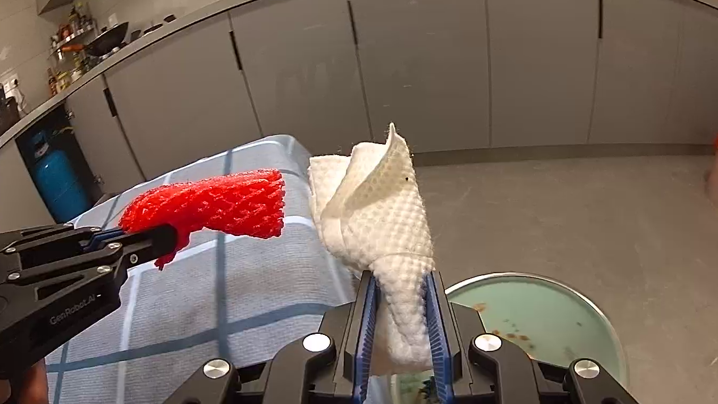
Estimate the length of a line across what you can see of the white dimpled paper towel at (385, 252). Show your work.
Actual span ≈ 3.5 cm
Endpoints: (345, 264), (431, 240)
Span in the image = √((431 - 345)² + (264 - 240)²) = 89 px
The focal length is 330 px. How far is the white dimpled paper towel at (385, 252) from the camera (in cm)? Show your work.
Distance from the camera = focal length × actual span / span in the image = 330 × 3.5 / 89 = 13.0 cm
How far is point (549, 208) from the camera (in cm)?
97.9
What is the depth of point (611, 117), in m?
1.03
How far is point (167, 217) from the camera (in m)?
0.15
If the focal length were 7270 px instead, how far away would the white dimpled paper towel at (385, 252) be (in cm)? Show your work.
Distance from the camera = focal length × actual span / span in the image = 7270 × 3.5 / 89 = 285.9 cm
